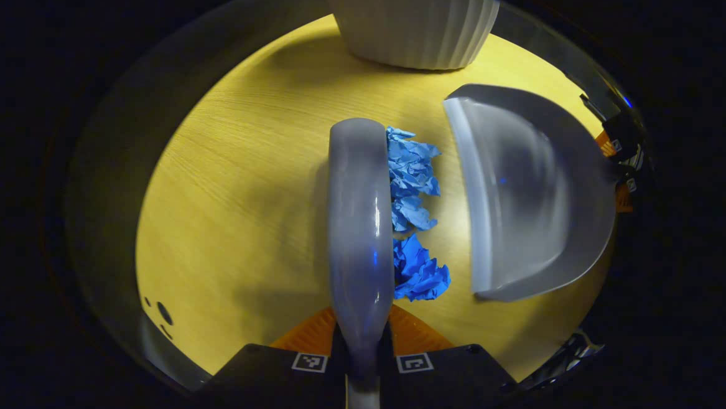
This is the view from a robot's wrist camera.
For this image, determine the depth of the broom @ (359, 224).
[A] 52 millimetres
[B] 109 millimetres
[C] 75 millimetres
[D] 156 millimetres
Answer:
B
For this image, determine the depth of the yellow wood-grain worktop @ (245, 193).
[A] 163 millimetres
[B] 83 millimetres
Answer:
A
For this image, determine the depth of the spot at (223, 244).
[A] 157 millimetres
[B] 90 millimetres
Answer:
A
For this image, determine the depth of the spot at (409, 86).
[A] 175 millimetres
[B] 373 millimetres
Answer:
A
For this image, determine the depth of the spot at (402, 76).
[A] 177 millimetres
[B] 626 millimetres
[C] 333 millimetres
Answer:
A
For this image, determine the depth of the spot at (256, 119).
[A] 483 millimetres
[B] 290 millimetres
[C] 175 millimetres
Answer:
C
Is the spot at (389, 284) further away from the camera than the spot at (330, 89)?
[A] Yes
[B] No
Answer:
B
